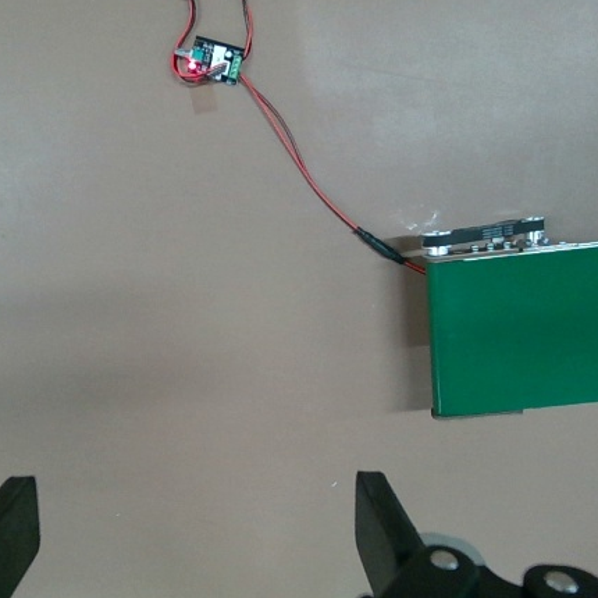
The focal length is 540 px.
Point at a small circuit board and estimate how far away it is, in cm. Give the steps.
Position in the image: (209, 53)
Opposite edges: (189, 53), (240, 67)
Span in the image = sqrt((240 - 189)**2 + (67 - 53)**2) = 53 px
Actual span ~ 5.1 cm
Distance from the camera = focal length * actual span / span in the image = 540 * 5.1 / 53 = 52.0 cm
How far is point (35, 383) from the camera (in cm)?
59.1
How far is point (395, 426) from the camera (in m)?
0.584
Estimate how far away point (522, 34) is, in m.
0.511
